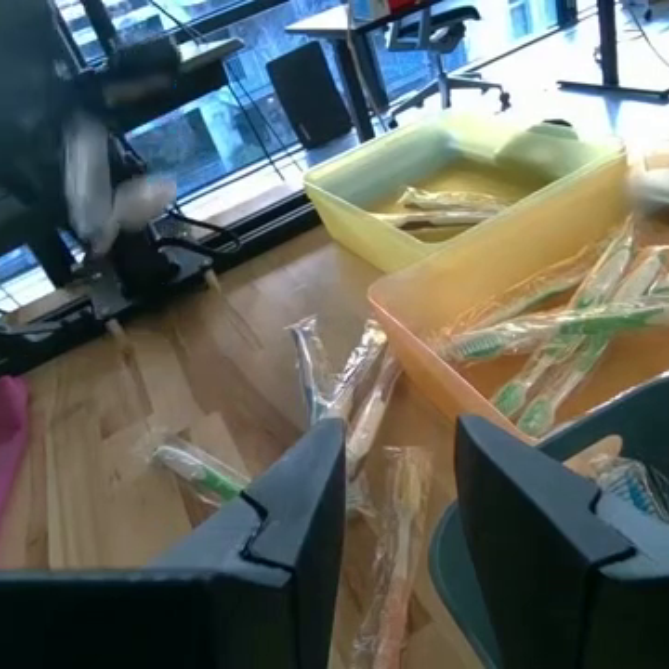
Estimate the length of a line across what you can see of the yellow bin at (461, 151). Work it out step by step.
Actual size ≈ 23.4 cm
Edge pixels: (326, 225), (574, 136)
Size in pixels = sqrt((574 - 326)^2 + (225 - 136)^2) = 263 px
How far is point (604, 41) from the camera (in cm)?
298.3
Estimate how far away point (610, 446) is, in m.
0.235
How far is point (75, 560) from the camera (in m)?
0.362
